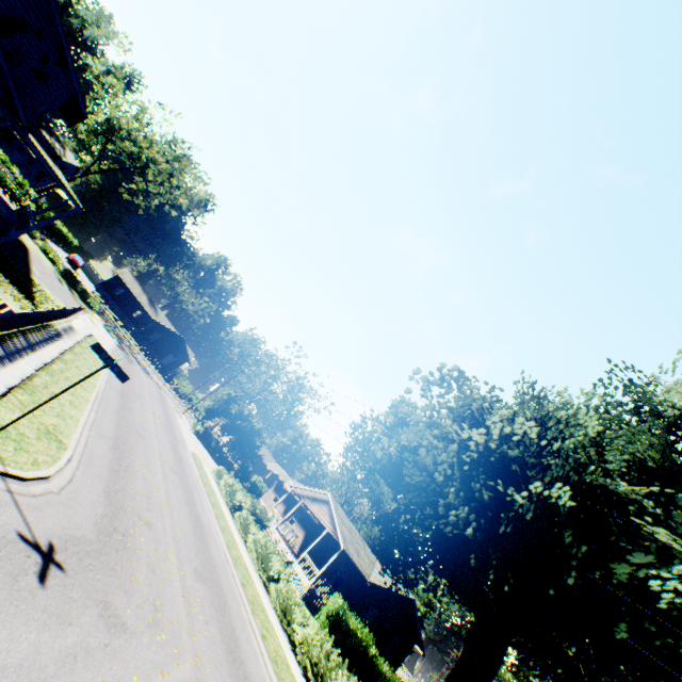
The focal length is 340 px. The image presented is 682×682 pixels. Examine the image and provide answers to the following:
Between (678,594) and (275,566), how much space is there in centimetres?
1663

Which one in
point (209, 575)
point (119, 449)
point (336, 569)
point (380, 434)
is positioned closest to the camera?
point (209, 575)

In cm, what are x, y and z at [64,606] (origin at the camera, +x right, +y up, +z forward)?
(-427, -411, 527)

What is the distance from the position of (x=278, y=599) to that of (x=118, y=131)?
63044mm

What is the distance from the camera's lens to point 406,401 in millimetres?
16984

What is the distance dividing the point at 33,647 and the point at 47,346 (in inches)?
473

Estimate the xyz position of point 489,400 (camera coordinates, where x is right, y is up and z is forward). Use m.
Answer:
(6.16, -2.45, 14.12)

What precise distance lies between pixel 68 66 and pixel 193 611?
2821 cm

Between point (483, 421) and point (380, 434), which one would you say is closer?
point (483, 421)

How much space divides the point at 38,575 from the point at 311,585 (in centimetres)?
2519

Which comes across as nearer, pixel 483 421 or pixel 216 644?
pixel 216 644

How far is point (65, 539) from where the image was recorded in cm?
638

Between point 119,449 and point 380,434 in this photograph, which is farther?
point 380,434

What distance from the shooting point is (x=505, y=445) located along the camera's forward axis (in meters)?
13.5

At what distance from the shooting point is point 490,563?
12359mm

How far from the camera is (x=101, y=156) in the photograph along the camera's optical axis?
152 feet

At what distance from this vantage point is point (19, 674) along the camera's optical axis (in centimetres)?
400

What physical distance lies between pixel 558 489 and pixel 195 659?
11920 millimetres

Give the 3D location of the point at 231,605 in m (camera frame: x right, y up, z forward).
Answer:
(-3.76, -9.12, 11.74)

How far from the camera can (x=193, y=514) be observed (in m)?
15.4

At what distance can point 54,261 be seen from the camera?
1272 inches

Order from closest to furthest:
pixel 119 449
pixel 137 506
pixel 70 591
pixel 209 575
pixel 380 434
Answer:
pixel 70 591
pixel 137 506
pixel 209 575
pixel 119 449
pixel 380 434

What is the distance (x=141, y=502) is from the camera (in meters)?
10.9
